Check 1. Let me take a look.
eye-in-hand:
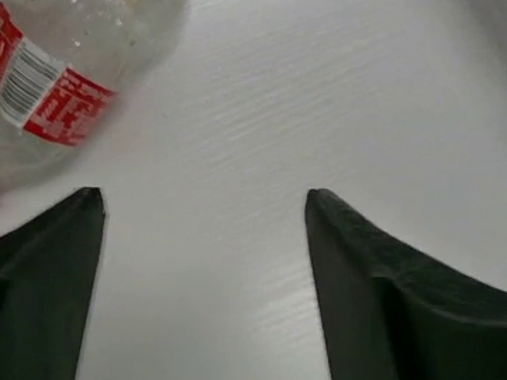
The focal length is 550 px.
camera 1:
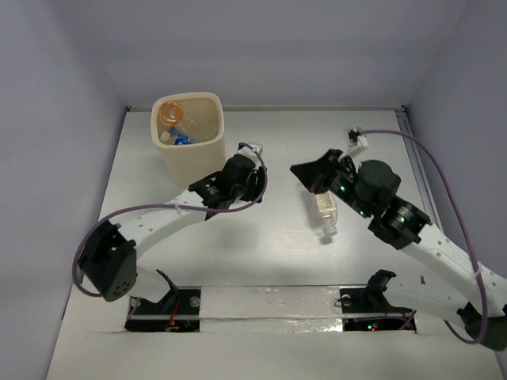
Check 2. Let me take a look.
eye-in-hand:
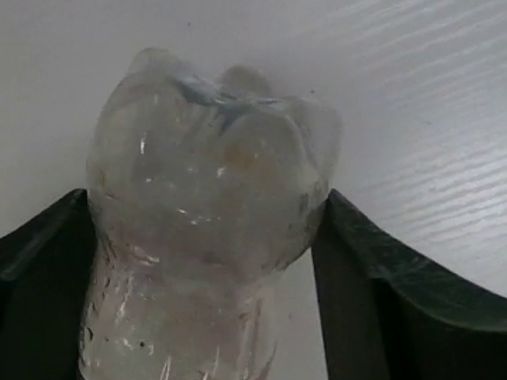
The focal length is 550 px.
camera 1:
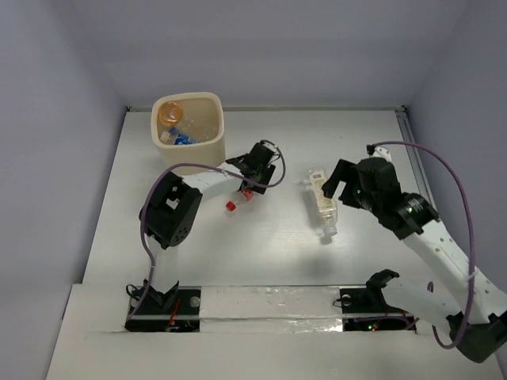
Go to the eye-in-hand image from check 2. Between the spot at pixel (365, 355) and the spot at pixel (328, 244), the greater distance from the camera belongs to the spot at pixel (328, 244).
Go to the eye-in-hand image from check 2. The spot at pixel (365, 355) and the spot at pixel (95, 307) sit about 7.1 cm from each other.
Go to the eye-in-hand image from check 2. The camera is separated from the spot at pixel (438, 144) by 15.7 cm.
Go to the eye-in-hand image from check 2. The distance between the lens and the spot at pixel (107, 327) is 13.2 cm.
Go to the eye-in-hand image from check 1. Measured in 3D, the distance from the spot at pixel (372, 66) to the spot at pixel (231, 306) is 14.4 cm.
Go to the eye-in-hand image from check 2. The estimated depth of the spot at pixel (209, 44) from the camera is 15.1 cm.
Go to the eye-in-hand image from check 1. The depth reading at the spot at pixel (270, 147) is 28.3 cm.
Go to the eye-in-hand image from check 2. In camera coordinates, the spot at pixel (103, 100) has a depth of 15.9 cm.
